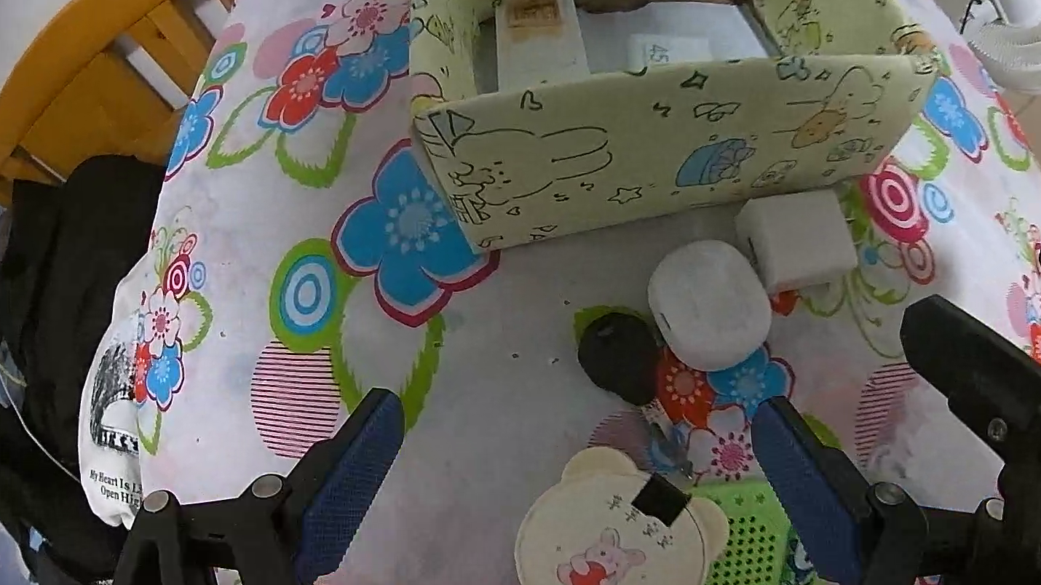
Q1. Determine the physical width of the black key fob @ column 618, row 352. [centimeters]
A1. Somewhere near 3.5 centimeters.

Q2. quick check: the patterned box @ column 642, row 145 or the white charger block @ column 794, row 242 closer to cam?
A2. It's the patterned box.

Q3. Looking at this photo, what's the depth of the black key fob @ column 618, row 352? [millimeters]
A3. 179 millimeters, roughly.

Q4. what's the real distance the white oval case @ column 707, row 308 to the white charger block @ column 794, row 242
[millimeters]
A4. Close to 49 millimeters.

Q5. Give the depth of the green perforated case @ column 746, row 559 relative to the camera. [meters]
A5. Estimated at 0.144 meters.

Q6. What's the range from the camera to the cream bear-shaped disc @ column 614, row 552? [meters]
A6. Approximately 0.141 meters.

